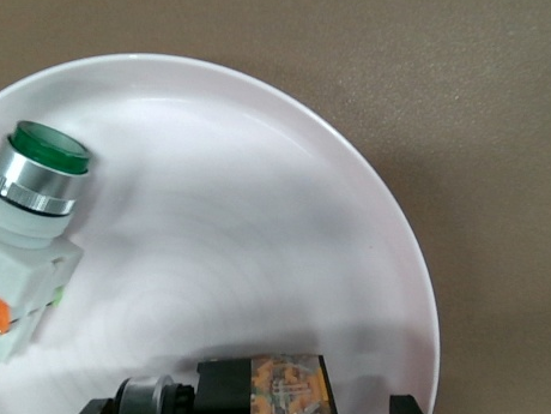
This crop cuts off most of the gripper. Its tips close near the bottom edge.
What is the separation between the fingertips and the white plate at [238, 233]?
6.1 cm

